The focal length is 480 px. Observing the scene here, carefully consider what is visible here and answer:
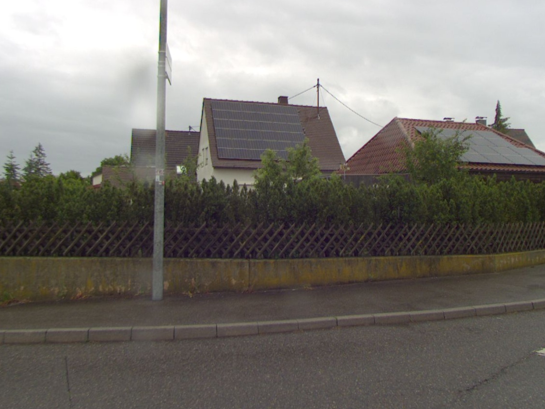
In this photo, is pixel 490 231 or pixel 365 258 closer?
pixel 365 258

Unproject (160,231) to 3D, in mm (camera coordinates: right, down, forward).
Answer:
(-1694, 392, 7219)

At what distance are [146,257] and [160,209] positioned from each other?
0.99 m

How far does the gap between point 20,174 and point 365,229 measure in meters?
37.3

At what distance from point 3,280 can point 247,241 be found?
3.95 meters

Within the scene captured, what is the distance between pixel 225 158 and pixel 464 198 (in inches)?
868

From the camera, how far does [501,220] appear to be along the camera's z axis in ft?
34.0

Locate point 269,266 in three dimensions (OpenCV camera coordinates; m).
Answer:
(-0.05, 0.97, 7.86)

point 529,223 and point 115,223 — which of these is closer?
point 115,223

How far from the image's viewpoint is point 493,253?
9.50 m

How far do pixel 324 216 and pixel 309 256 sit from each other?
706 mm

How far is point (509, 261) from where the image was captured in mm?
9751

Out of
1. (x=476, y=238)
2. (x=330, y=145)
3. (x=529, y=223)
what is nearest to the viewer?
(x=476, y=238)

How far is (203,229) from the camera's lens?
784 centimetres

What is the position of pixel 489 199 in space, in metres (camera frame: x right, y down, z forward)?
(4.40, -0.10, 9.92)

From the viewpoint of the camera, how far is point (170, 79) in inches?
297

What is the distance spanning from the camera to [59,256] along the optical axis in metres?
7.70

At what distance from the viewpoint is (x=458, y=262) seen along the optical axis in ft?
30.0

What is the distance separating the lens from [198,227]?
25.8 ft

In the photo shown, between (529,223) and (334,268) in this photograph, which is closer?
(334,268)

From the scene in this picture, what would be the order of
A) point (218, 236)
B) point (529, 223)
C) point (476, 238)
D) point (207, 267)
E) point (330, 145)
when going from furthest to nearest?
1. point (330, 145)
2. point (529, 223)
3. point (476, 238)
4. point (218, 236)
5. point (207, 267)

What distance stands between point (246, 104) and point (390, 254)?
1045 inches

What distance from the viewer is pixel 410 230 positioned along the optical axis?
891cm
